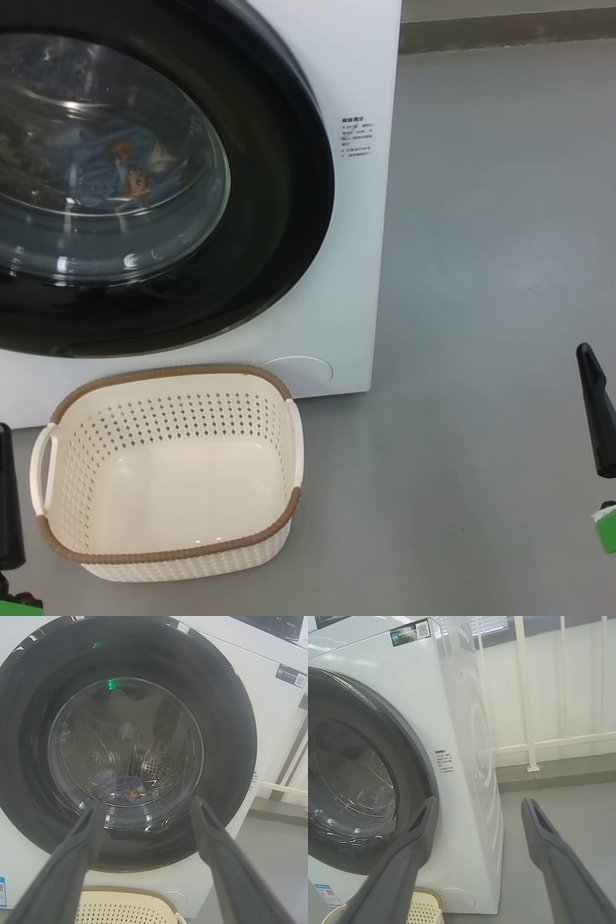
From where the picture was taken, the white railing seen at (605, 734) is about 1.17 meters away.
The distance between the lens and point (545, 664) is 1.18 meters.
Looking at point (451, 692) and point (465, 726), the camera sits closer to point (451, 692).
